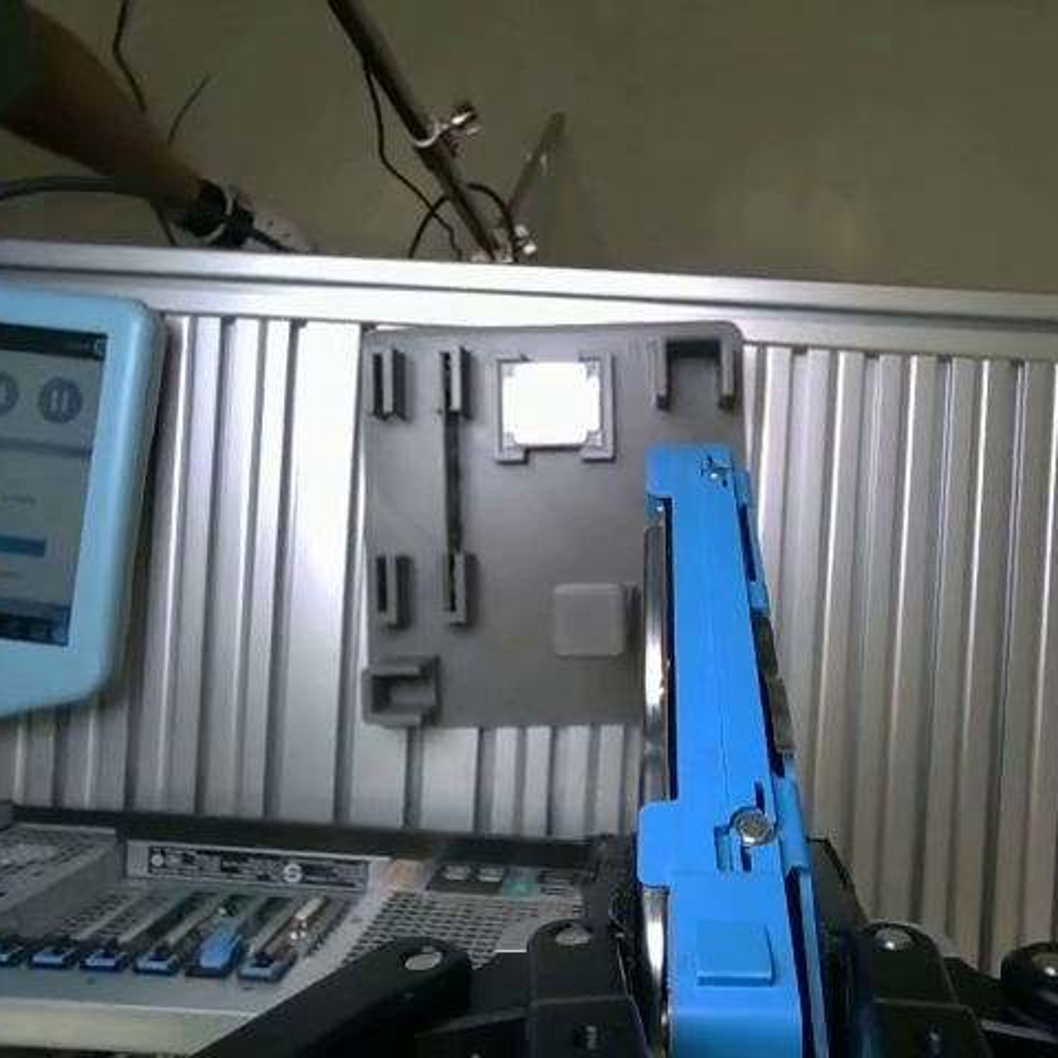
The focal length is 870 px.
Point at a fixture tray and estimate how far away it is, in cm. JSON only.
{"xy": [534, 552], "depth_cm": 47.0}
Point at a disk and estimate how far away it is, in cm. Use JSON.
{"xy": [713, 662], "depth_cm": 15.5}
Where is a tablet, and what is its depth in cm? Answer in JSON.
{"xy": [25, 505], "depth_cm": 44.7}
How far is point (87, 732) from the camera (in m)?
0.475
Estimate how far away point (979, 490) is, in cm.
47.7
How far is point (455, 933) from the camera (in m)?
0.377
